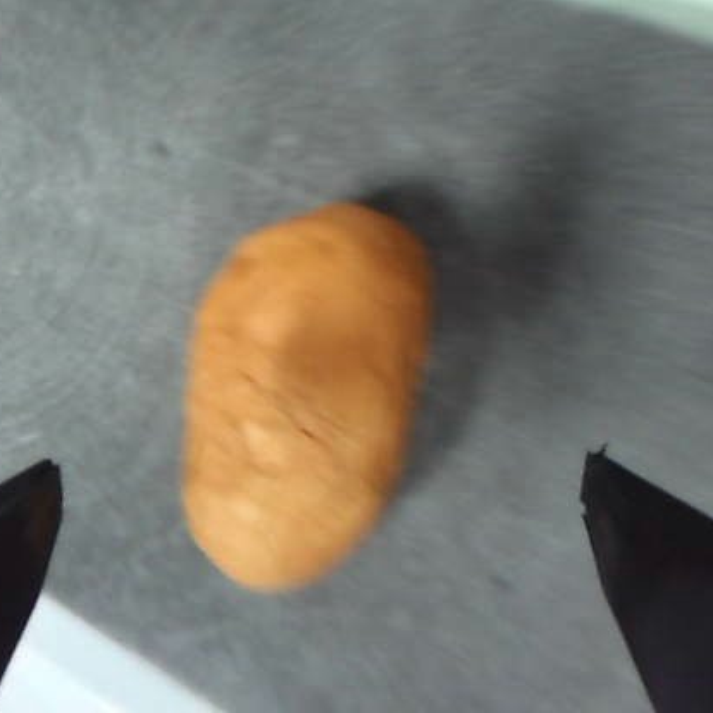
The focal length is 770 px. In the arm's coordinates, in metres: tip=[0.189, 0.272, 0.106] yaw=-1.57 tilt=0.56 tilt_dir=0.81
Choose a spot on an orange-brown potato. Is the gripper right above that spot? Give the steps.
Orange-brown potato: pixel (302, 390)
Where the gripper would land: (411, 437)
Error right in the picture ~ -0.021 m
Error up in the picture ~ 0.011 m
Picture right, in the arm's axes = (cos(yaw), sin(yaw)) = (cos(-1.57), sin(-1.57)) = (0.001, -1.000)
Picture up, in the arm's axes = (-sin(yaw), cos(yaw)) = (1.000, 0.001)
Move = error right * picture right + error up * picture up = -0.021 * (0.001, -1.000) + 0.011 * (1.000, 0.001) = (0.011, 0.021) m
New position = tip + move = (0.189, 0.272) + (0.011, 0.021) = (0.200, 0.293) m
Length of the move = sqrt(0.011**2 + 0.021**2) = 0.024 m
Lined up (within 0.02 m)? 0.024 >= 0.02, so no
